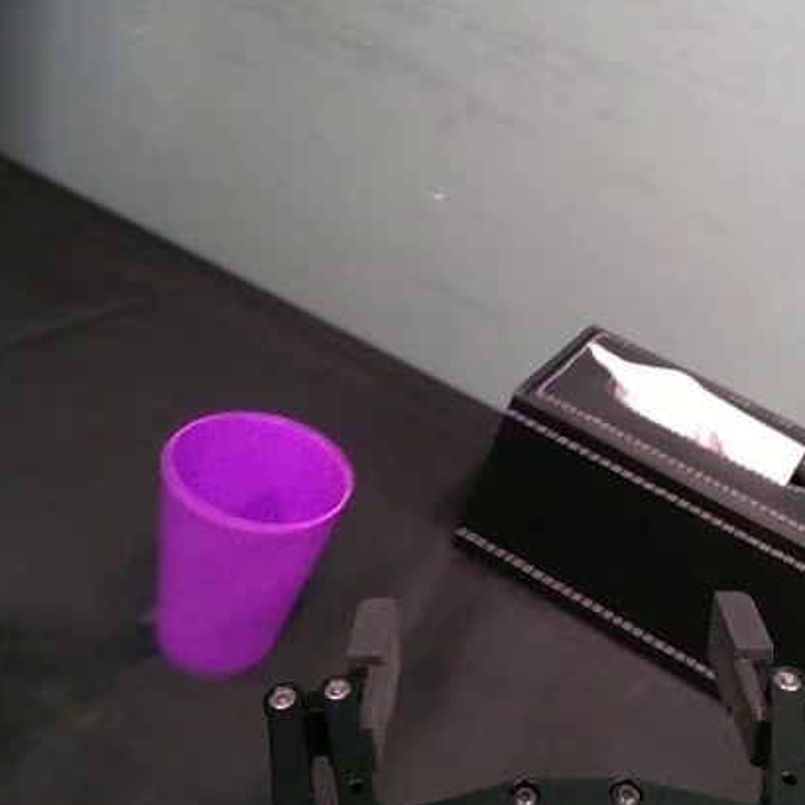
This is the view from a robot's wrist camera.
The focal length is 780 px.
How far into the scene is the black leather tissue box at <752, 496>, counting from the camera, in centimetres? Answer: 34.3cm
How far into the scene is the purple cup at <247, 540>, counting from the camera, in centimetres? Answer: 24.4cm
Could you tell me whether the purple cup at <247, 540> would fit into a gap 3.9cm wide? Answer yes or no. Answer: no
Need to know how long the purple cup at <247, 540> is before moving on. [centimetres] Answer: 9.4cm
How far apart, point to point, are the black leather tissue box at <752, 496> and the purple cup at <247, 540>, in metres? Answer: 0.215m
